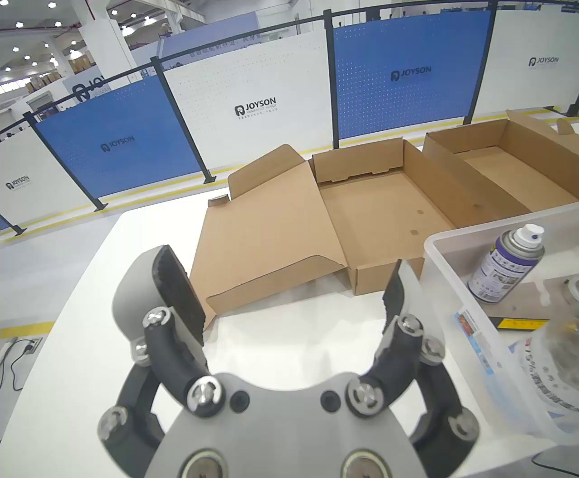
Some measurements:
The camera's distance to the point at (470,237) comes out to 247 millimetres.
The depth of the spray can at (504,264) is 219 millimetres.
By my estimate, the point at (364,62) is 1836 millimetres from the camera.
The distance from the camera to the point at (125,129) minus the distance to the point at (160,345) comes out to 2018 millimetres.
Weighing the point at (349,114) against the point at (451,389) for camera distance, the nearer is the point at (451,389).
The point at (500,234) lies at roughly 244 millimetres from the camera.
